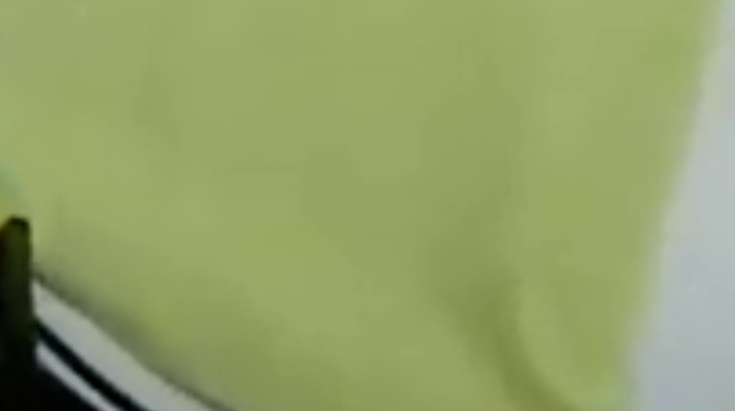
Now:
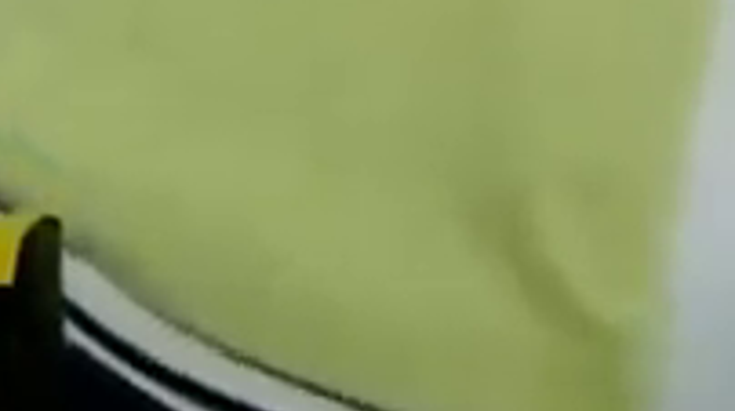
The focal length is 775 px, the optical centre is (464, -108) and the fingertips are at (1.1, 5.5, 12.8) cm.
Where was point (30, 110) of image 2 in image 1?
[30, 156]
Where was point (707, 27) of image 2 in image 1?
[684, 142]
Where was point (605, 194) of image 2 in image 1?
[579, 288]
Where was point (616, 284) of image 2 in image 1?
[585, 372]
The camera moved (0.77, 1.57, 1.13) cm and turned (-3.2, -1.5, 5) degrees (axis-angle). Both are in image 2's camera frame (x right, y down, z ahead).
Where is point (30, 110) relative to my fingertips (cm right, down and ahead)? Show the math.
Match in image 1: (30, 156)
Lens distortion: noticeable, but triangulation still works here
Without the rotation = (30, 156) rotated by (3.2, 1.5, -5) degrees = (86, 140)
Parallax in x = 86 - 30 = 56 px
Pixels from centre = 86 - 464 = -378 px
Depth = (focal length × move right - pixels from centre × move ahead) / parallax = (775 × 0.77 - (-378) × 1.13) / 56 = (596.75 - (-427.14)) / 56 = 1023.89 / 56 = 18.3 cm
Right of the camera ≈ -12.0 cm
Down from the camera ≈ 6.0 cm
Offset = (right, down, depth) - fingertips = (-12.0, 6.0, 18.3) - (1.1, 5.5, 12.8) = (-13.1, 0.5, 5.5) cm
Between the fingers? no
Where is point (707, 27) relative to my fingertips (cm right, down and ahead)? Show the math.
Match in image 1: (684, 142)
Lens distortion: too large to triangulate
Estimated depth ≈ 15.8 cm
Right of the camera ≈ 5.2 cm
Down from the camera ≈ 2.9 cm
Offset = (right, down, depth) - fingertips = (5.2, 2.9, 15.8) - (1.1, 5.5, 12.8) = (4.1, -2.6, 3.0) cm
Between the fingers? no
